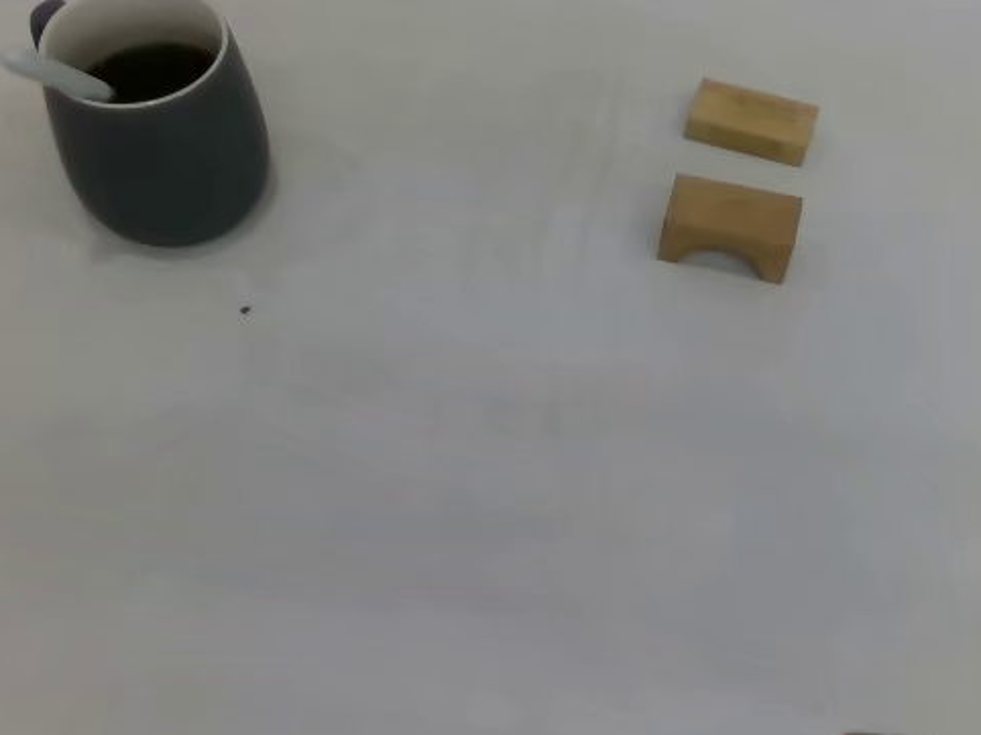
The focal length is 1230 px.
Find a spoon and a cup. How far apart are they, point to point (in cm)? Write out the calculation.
Spoon: pixel (29, 64), depth ~ 51.0 cm
Cup: pixel (169, 167), depth ~ 53.3 cm
Difference in the image plane ~ 6.2 cm
Depth difference = 53.3 - 51.0 = 2.3 cm
Straight-line distance = sqrt(difference in the image plane**2 + depth difference**2) = sqrt(6.2**2 + 2.3**2) = 6.6 cm
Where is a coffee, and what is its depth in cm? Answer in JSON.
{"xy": [141, 74], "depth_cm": 56.4}
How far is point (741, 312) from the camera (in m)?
0.572
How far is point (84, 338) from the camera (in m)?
0.556
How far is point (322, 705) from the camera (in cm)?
47.6
